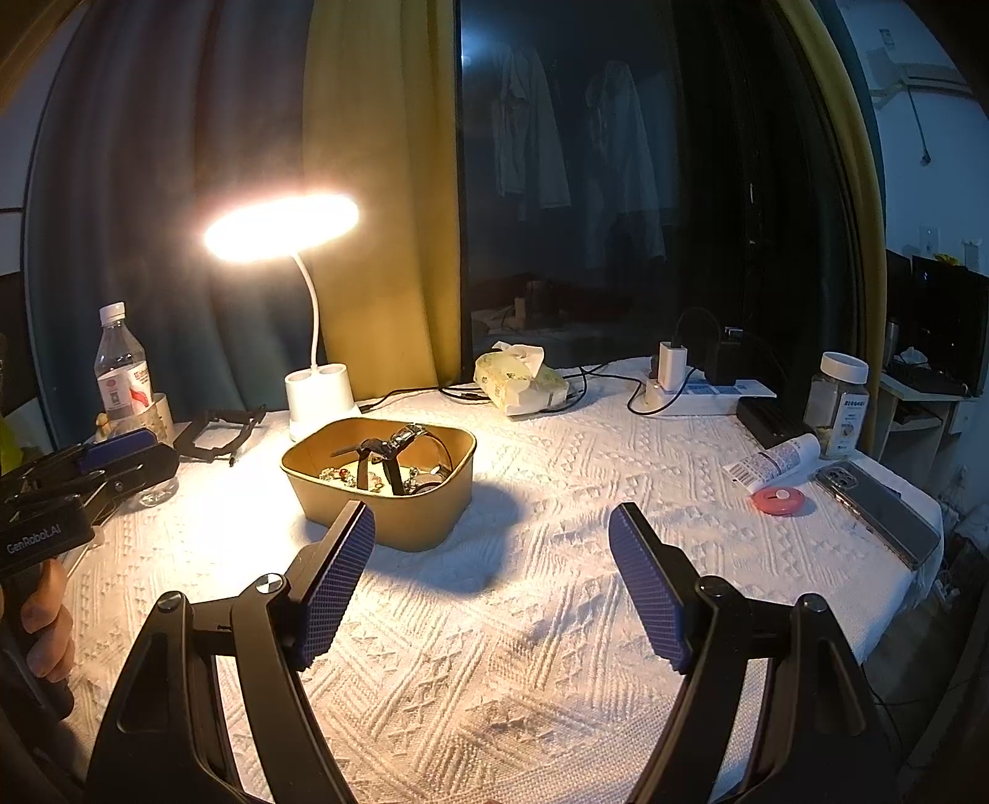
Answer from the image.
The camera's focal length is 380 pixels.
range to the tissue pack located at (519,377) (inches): 18.4
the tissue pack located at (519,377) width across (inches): 3.2
